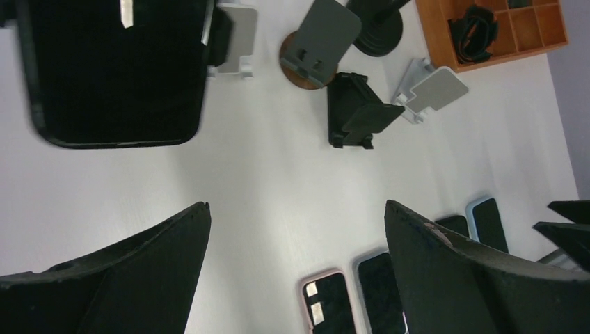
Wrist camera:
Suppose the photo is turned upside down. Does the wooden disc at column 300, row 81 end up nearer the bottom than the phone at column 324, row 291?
yes

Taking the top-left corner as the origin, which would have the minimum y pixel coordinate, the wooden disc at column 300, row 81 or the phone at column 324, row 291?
the wooden disc

